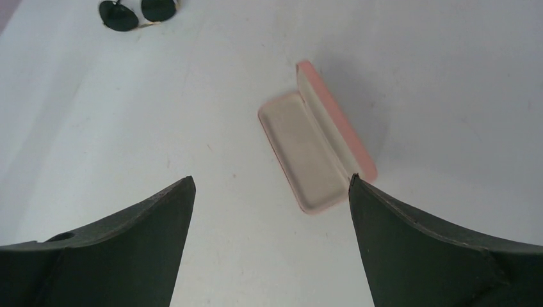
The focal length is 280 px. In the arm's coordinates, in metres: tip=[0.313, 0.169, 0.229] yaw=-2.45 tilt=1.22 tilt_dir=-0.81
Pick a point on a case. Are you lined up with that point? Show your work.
Case: pixel (307, 154)
Where the gripper would land if lowered vertically: (304, 219)
Gap right in the image ≈ 0.006 m
Gap up in the image ≈ 0.086 m
Image right, in the arm's axes = (cos(yaw), sin(yaw)) = (cos(-2.45), sin(-2.45)) = (-0.770, -0.638)
Image up, in the arm's axes = (-sin(yaw), cos(yaw)) = (0.638, -0.770)
Move = gap right × image right + gap up × image up = 0.006 × (-0.770, -0.638) + 0.086 × (0.638, -0.770) = (0.050, -0.070) m
Goal = tip + move = (0.313, 0.169) + (0.050, -0.070) = (0.363, 0.099) m
Length of the move = √(0.050² + (-0.070)²) = 0.086 m
Lined up (within 0.02 m)? 0.086 ≥ 0.02, so no
